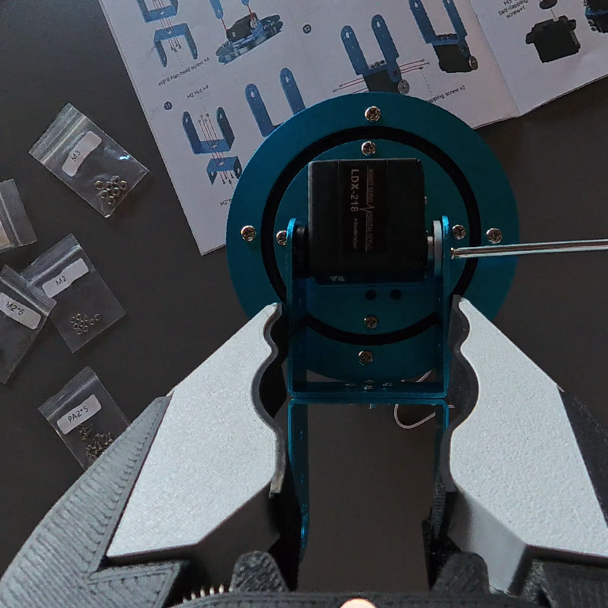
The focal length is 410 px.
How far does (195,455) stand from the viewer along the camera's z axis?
80 mm

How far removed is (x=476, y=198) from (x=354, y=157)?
0.175 feet

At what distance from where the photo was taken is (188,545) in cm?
6.4

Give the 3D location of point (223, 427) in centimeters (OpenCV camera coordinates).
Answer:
(-1.6, 2.5, 8.6)

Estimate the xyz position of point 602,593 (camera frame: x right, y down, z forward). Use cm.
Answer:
(4.1, 4.0, 4.7)

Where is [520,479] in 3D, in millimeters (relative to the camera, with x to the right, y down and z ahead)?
(38, 31, 64)

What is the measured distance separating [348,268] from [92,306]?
0.196 metres

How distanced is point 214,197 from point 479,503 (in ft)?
0.795

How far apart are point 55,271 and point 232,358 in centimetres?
22.4

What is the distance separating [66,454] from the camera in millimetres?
270

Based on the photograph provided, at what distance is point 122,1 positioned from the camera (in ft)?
0.968

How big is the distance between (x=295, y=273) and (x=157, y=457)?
3.31 inches

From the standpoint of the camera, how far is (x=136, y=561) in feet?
0.207

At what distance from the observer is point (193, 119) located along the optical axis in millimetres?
277

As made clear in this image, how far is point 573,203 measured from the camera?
22.1 centimetres

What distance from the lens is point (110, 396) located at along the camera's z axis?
0.879 ft

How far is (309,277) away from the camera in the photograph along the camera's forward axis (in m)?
0.161
